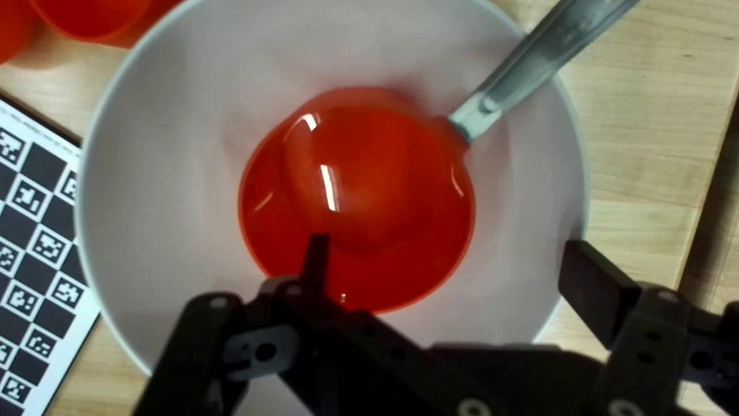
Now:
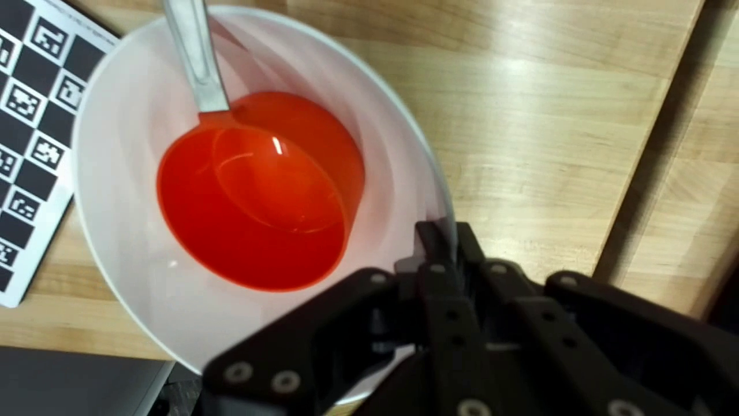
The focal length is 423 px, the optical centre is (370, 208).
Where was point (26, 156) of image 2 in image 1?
[47, 296]
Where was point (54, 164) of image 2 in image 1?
[73, 303]
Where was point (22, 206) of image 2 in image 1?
[39, 343]
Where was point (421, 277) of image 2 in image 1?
on the gripper
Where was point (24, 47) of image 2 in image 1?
[54, 197]
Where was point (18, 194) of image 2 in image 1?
[36, 332]
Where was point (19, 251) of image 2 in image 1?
[32, 387]
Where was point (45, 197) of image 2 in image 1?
[62, 335]
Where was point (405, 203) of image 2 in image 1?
hidden
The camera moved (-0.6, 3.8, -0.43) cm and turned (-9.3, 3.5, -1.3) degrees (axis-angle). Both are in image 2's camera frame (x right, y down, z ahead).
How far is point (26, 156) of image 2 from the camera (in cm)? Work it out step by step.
Match in image 1: (47, 296)
Lens distortion: small
Corrected for the turn = (47, 296) rotated by (9.3, -3.5, 1.3) degrees = (10, 221)
Shift in y = 221 - 156 = 65 px
Pixels from centre = 221 - 208 = 13 px
Depth = (focal length * move down - pixels from centre * move ahead) / shift = (423 * 3.8 - 13 * (-0.43)) / 65 = (1607.4 - (-5.59)) / 65 = 1612.99 / 65 = 24.8 cm
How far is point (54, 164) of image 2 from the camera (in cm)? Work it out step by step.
Match in image 1: (73, 303)
Lens distortion: small
Corrected for the turn = (73, 303) rotated by (9.3, -3.5, 1.3) degrees = (39, 228)
Shift in y = 228 - 164 = 64 px
Pixels from centre = 228 - 208 = 20 px
Depth = (focal length * move down - pixels from centre * move ahead) / shift = (423 * 3.8 - 20 * (-0.43)) / 64 = (1607.4 - (-8.6)) / 64 = 1616 / 64 = 25.2 cm
